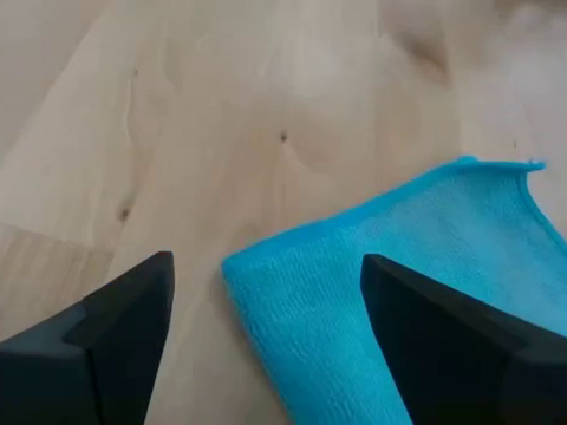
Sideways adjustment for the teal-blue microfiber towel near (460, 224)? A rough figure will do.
87 millimetres to the right
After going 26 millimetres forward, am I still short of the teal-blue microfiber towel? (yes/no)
yes
